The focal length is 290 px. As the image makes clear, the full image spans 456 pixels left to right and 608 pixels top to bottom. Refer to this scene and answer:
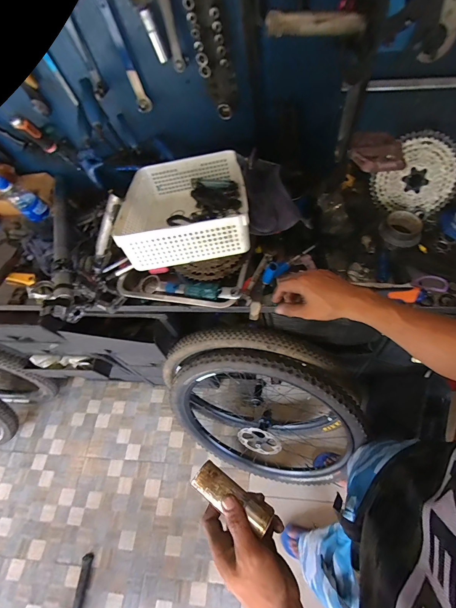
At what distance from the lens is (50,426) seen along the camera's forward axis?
1.599 meters

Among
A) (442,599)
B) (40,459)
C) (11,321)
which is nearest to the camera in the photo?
(442,599)

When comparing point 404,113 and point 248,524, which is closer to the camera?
point 248,524

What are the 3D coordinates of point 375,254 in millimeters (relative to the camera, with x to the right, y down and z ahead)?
(372, -122, 690)

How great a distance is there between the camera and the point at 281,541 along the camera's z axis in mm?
1117

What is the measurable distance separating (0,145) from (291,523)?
1.618 meters

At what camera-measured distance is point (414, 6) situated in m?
0.501

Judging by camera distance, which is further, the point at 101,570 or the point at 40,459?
the point at 40,459

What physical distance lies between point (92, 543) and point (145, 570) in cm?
26.7

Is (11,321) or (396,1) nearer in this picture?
(396,1)

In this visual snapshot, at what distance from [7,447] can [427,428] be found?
6.283 ft

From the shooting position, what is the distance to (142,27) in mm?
604

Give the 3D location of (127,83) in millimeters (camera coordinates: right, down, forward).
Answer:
(-215, -492, 703)

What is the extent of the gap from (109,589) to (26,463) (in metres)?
0.691

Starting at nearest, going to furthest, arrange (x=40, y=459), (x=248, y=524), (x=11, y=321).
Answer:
(x=248, y=524) → (x=11, y=321) → (x=40, y=459)

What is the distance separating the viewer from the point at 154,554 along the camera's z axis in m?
1.234

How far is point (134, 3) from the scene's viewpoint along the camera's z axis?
1.874 ft

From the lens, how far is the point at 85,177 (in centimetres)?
94.6

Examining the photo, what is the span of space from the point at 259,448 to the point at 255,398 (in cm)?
17.1

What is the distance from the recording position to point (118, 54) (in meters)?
0.661

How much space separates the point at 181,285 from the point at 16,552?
1.501 metres

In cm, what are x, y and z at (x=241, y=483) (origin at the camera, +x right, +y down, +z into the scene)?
(7.6, 78.2, 126.2)

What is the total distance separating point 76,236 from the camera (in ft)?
2.780
